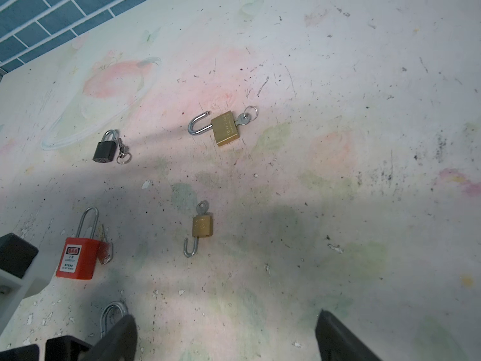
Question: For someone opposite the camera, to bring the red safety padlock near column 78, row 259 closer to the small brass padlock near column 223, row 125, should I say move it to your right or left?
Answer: Left

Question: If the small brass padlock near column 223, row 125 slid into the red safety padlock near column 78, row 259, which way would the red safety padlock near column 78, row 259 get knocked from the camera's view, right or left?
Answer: Left

